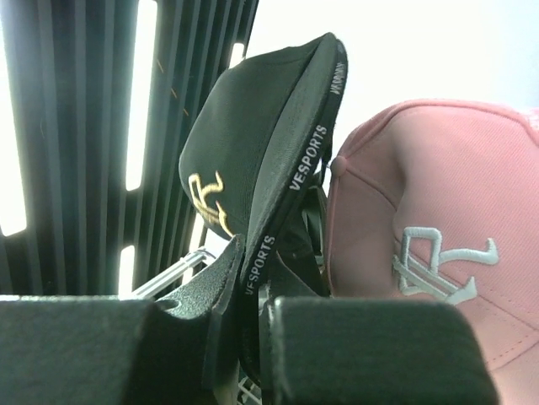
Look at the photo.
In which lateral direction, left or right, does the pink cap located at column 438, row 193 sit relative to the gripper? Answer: right
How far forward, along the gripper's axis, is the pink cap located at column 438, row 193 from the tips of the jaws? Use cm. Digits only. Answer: 2.9
